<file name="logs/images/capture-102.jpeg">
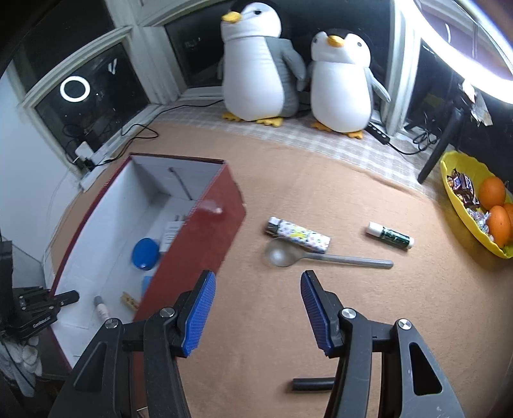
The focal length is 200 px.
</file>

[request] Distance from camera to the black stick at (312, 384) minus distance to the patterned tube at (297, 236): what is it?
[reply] -3.6 in
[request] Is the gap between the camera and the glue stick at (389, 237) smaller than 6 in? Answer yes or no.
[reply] no
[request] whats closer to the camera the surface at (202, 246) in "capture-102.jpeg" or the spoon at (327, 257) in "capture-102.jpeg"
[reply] the surface at (202, 246) in "capture-102.jpeg"
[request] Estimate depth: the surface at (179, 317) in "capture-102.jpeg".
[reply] 2.9 in
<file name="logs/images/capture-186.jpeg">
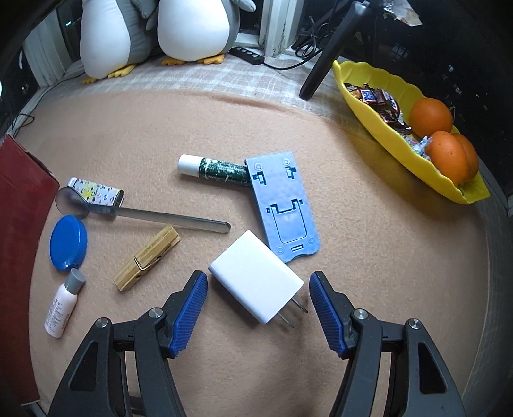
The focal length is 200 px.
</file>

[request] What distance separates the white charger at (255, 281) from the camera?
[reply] 4.2 in
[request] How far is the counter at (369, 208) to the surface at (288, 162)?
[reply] 3.4 in
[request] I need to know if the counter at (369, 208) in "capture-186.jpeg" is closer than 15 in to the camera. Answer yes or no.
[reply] yes
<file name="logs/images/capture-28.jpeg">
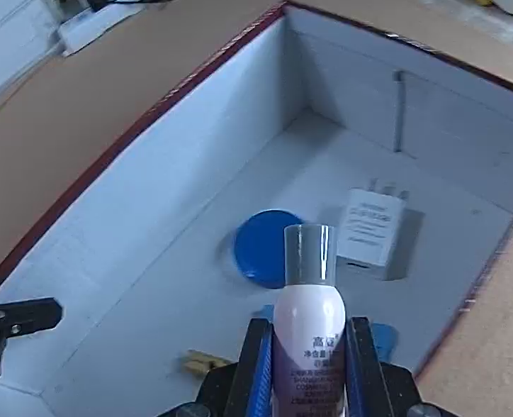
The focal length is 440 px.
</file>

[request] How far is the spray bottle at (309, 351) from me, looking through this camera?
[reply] 4.3 in
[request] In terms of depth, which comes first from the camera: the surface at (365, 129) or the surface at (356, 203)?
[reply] the surface at (356, 203)
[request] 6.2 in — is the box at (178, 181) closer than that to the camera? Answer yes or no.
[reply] no
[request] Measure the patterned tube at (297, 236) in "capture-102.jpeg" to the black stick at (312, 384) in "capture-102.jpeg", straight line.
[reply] 6.9 in
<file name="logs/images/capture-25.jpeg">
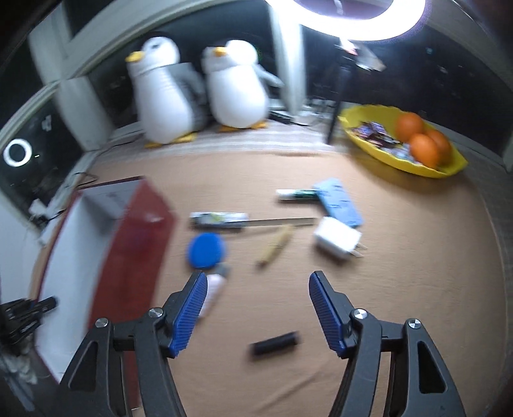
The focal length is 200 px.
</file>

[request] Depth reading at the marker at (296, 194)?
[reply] 10.9 in
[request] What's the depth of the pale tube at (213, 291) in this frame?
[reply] 8.7 in
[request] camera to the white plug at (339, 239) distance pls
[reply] 8.8 in
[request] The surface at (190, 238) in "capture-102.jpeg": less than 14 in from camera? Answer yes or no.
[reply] yes
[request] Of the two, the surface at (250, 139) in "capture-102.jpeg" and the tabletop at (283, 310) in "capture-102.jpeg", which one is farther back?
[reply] the surface at (250, 139) in "capture-102.jpeg"
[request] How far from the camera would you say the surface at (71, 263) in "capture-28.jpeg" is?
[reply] 9.5 in
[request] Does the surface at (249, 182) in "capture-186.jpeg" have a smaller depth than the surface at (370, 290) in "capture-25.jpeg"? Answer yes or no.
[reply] yes
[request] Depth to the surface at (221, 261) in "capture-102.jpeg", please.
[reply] 9.7 in
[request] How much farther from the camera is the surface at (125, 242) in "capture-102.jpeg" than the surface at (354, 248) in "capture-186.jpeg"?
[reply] 5.9 in
